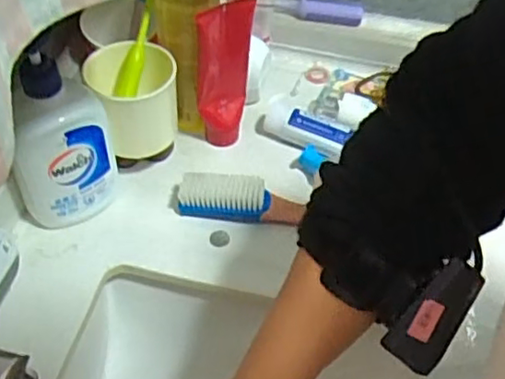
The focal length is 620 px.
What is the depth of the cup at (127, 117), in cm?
60.2
